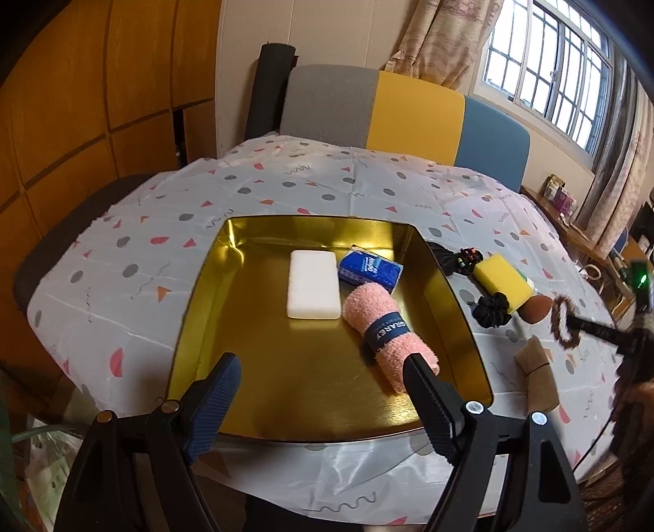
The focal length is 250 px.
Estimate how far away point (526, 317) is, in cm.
32.3
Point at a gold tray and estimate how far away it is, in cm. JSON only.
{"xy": [196, 311], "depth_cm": 23.3}
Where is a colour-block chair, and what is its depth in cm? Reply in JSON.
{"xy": [409, 114], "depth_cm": 80.3}
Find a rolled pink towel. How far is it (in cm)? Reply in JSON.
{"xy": [388, 336], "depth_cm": 22.5}
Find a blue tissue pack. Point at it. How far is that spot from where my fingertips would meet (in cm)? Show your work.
Where the fingertips would meet: at (320, 351), depth ≈ 13.1 cm
Blue tissue pack: at (370, 270), depth ≈ 30.0 cm
Forward = object depth − fingertip depth = 30.0 − 13.1 = 16.9 cm
Right of the fingertips ≈ 6.0 cm
Down from the fingertips ≈ -5.4 cm
Straight-line distance = √(forward² + right² + down²) = √(16.9² + 6.0² + (-5.4)²) = 18.7 cm
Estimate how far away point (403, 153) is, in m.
0.903
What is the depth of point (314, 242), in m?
0.372
